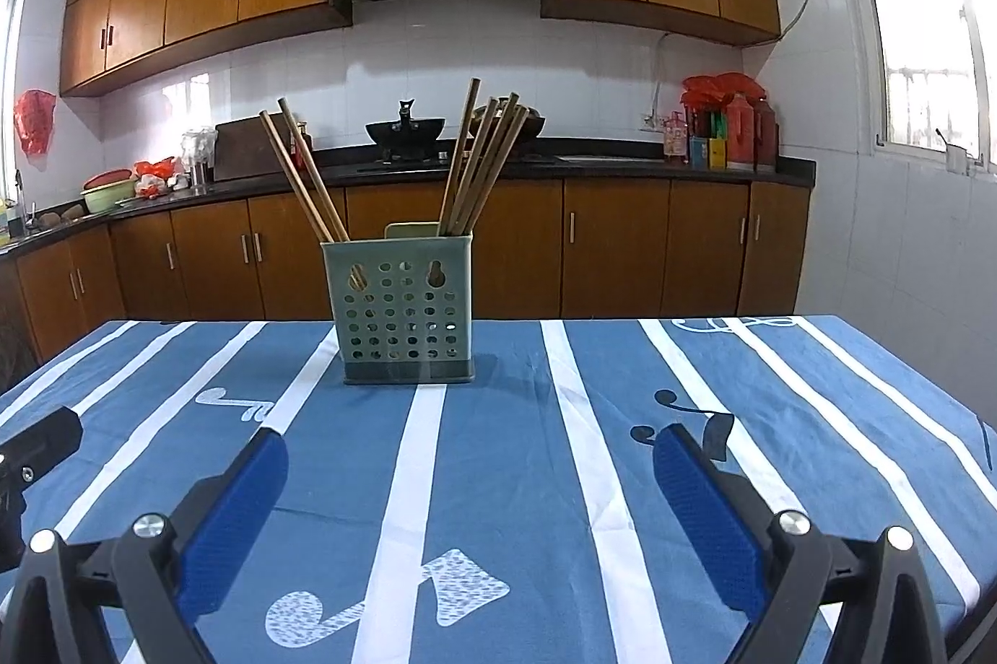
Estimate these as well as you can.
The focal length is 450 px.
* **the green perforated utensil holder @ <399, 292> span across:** 128 mm
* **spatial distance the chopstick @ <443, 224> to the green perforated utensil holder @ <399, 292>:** 74 mm
